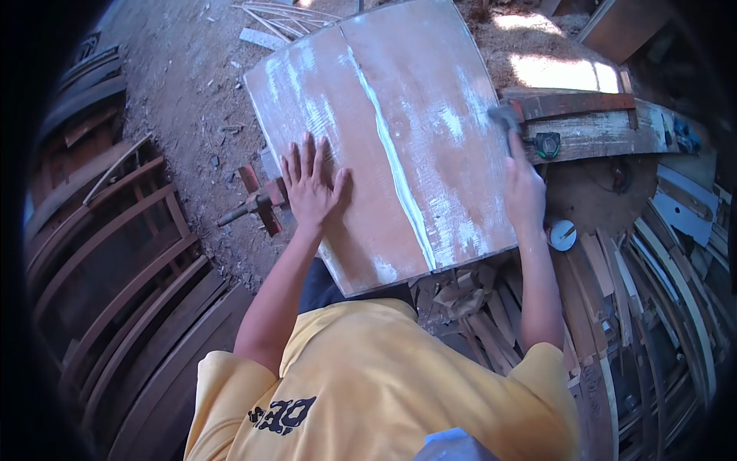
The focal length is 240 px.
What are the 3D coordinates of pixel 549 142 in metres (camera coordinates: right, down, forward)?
(0.395, -0.236, 0.436)

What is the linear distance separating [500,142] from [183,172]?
5.613ft

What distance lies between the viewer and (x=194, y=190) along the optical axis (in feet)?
3.805

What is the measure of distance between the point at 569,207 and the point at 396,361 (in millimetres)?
1505

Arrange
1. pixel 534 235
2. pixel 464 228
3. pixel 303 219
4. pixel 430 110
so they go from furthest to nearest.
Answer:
pixel 464 228, pixel 303 219, pixel 430 110, pixel 534 235

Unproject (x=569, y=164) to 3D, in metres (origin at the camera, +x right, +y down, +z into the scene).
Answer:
(1.141, -0.466, 1.087)

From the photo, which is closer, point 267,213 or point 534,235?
point 534,235

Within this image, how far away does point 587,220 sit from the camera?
1240 millimetres

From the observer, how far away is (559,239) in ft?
3.529

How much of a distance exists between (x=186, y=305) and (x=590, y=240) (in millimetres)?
3034

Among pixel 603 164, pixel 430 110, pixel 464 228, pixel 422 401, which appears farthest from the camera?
pixel 603 164

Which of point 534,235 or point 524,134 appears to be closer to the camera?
point 534,235

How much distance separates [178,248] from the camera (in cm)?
120.1

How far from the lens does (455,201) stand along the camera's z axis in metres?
0.472

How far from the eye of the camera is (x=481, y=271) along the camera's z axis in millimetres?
1387

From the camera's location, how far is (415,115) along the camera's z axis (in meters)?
0.404

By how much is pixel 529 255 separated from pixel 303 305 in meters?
0.540

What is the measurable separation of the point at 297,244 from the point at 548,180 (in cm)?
132.5

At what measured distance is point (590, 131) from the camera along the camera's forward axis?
0.428 meters

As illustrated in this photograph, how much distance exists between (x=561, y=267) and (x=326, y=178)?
1.408m

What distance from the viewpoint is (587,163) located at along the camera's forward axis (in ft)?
3.612

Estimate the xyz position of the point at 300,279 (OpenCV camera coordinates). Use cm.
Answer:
(-15.3, 7.0, 40.1)

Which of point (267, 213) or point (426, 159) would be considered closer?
point (426, 159)
